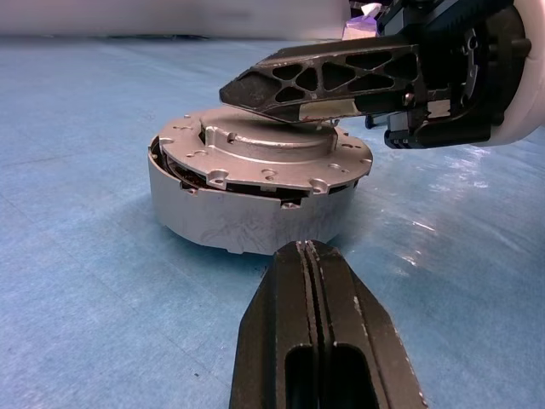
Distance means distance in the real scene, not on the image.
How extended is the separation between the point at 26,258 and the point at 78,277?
26 millimetres

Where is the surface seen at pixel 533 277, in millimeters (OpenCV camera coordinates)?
(136, 36, 175)

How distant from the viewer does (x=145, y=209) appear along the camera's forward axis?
177mm

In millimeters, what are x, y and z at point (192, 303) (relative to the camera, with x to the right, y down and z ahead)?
(-31, 36, 127)

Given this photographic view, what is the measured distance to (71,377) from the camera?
98mm

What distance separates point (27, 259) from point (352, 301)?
0.134m

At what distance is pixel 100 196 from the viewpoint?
7.20 inches

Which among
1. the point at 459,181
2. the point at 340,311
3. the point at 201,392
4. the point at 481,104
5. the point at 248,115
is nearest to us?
the point at 340,311

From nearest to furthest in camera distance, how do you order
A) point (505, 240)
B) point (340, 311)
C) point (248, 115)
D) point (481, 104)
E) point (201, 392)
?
point (340, 311), point (201, 392), point (481, 104), point (248, 115), point (505, 240)

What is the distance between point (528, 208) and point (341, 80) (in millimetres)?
209

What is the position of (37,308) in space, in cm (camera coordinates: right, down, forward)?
(-8.3, 3.5, 11.6)

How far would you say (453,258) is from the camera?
0.578ft

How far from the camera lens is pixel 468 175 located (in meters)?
0.283

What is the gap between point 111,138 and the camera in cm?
25.1

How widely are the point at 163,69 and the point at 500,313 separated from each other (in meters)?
0.448

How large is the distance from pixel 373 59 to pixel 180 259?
0.110 m

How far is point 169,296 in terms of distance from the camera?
0.128 meters

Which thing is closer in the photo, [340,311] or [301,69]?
[340,311]

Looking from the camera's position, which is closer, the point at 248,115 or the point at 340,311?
the point at 340,311

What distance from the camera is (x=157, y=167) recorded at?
0.429 ft

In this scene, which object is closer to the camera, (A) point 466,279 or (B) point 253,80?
(B) point 253,80

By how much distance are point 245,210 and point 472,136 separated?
0.094 metres

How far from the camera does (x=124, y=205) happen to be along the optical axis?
0.582 ft
